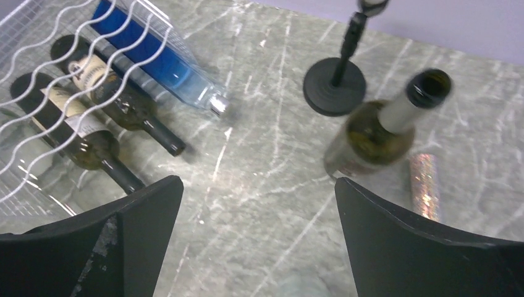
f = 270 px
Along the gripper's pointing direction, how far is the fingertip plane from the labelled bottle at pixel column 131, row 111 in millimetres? ~249 mm
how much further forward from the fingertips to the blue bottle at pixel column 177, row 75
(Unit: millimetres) ~296 mm
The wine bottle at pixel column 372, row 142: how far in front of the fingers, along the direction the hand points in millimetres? ~100 mm
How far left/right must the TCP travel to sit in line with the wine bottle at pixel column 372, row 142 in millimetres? Right by 114 mm
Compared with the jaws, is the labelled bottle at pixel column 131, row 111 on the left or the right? Left
